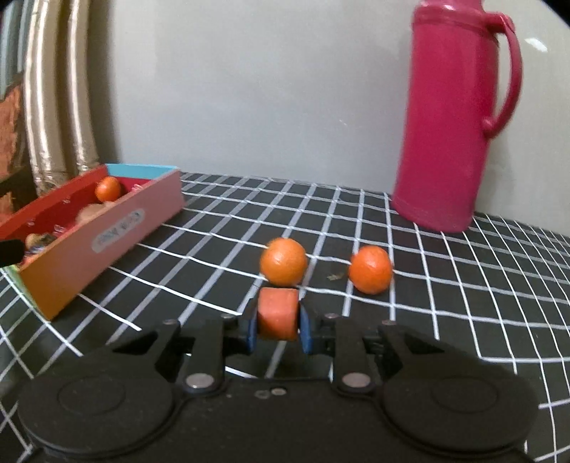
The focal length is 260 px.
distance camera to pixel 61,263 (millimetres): 172
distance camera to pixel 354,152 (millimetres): 413
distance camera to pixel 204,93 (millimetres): 435
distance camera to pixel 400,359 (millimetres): 62
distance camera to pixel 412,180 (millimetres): 314
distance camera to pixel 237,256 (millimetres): 258
